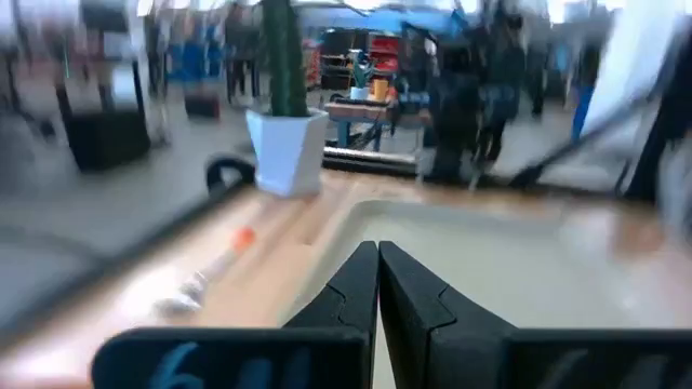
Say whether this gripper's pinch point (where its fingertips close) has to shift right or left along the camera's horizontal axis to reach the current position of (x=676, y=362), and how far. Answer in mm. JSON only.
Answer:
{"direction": "right", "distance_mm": 24}

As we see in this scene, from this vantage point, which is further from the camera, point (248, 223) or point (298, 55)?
point (298, 55)

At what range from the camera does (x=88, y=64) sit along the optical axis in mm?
3398

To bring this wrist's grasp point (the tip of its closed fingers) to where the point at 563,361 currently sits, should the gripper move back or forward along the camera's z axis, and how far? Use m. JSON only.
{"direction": "back", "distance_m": 0.074}

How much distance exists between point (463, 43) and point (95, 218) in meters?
2.600

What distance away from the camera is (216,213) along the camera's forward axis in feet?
1.806

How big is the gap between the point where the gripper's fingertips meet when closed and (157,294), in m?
0.342

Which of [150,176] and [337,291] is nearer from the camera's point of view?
[337,291]

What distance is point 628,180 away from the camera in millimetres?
674

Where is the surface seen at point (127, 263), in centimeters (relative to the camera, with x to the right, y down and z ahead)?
(-26.2, 7.7, 41.0)

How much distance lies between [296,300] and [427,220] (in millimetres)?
287

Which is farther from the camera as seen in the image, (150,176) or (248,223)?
(150,176)

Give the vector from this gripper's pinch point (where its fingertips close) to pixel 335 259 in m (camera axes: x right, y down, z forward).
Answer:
(-0.026, 0.058, 0.327)

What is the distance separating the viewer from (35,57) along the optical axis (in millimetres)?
3057

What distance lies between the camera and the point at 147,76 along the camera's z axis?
3.987 metres

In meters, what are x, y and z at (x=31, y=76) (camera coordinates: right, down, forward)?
(-2.786, -1.072, 3.049)

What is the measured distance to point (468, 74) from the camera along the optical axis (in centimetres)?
56.8

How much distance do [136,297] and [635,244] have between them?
67.5 cm

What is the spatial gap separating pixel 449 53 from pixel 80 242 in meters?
2.333

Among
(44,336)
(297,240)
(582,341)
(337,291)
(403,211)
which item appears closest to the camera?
(582,341)

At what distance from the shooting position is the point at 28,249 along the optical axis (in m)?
1.942

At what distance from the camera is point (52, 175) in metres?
2.986

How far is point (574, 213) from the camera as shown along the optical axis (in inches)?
24.54

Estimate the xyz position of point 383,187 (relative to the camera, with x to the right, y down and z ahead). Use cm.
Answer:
(6.9, -2.1, 70.0)

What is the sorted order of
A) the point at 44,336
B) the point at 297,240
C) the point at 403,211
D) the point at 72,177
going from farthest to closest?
the point at 72,177
the point at 403,211
the point at 297,240
the point at 44,336

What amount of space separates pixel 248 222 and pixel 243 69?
5024 millimetres

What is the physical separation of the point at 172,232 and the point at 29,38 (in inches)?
150.90
